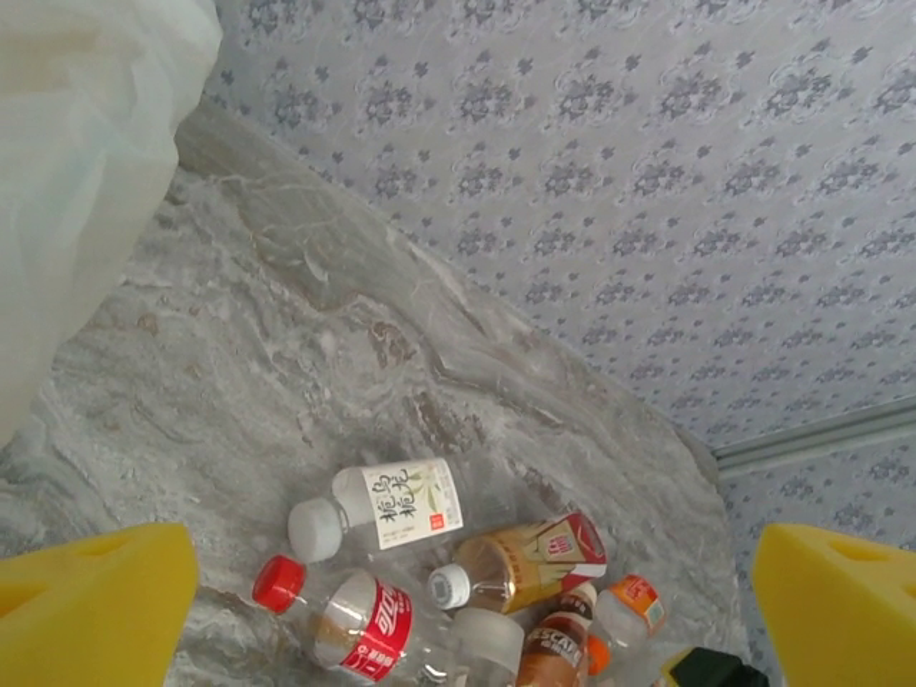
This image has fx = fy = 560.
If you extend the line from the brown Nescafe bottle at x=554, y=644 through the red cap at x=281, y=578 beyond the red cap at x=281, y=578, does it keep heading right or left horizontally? left
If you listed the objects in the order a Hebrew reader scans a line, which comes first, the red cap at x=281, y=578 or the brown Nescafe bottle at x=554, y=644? the brown Nescafe bottle
